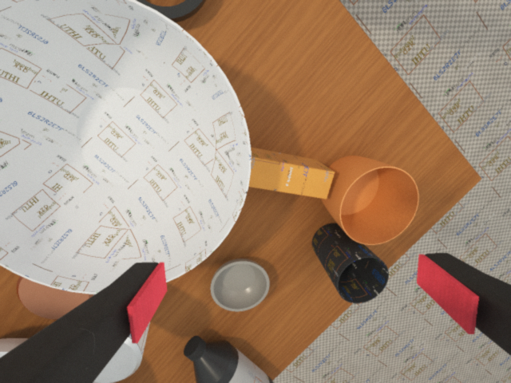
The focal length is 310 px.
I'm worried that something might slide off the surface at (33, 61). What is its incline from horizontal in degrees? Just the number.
55
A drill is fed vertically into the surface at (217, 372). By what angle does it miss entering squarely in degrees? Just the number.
41
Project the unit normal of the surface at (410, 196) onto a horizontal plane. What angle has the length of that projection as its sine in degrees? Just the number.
88
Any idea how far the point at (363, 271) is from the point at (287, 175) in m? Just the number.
0.18
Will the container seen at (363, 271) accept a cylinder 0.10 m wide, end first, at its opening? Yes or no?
No
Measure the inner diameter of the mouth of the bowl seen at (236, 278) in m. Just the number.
0.07
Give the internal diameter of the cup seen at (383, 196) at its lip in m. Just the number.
0.10
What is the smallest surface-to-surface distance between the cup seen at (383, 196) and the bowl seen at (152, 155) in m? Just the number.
0.12
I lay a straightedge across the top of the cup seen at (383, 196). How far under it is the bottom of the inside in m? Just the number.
0.08
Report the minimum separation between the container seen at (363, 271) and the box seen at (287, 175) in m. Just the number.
0.07
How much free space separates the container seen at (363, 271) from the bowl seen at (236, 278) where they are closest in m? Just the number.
0.07
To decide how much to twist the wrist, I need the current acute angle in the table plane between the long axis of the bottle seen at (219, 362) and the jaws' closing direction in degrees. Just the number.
55
